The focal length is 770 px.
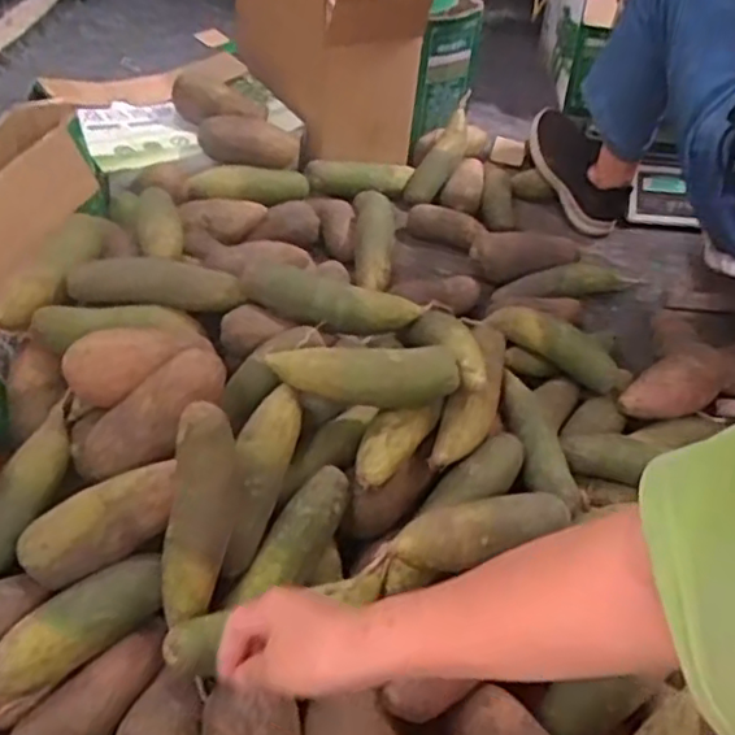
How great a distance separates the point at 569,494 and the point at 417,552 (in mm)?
191

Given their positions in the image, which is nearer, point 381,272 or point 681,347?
point 681,347

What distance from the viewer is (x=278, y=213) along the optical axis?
1184 mm

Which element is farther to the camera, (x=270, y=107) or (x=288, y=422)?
(x=270, y=107)

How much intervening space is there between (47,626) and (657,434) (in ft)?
2.307

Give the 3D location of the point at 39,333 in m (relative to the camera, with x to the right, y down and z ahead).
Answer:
(-0.343, -0.036, 0.810)

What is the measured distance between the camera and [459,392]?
0.802 m

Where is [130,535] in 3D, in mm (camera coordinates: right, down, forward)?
(-210, 149, 686)

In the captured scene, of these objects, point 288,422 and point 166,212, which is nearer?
point 288,422

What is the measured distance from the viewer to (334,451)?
0.812 meters

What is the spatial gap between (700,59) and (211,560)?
32.35 inches

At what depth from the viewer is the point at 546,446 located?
82.4 cm

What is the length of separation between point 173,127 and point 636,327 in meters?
0.807

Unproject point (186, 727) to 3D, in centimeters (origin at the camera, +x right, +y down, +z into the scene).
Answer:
(-15.0, 29.9, 64.2)

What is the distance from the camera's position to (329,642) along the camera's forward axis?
46.1 cm

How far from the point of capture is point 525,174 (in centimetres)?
143.0

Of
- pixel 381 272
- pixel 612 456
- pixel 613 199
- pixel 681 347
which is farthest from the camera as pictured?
pixel 613 199

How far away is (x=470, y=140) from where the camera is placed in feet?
4.683

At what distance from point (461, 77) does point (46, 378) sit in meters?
0.957

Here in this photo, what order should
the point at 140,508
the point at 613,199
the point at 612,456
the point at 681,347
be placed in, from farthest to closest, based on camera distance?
the point at 613,199, the point at 681,347, the point at 612,456, the point at 140,508

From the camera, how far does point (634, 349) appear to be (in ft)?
3.817

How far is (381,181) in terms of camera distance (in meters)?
1.374

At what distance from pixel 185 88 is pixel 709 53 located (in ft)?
2.577
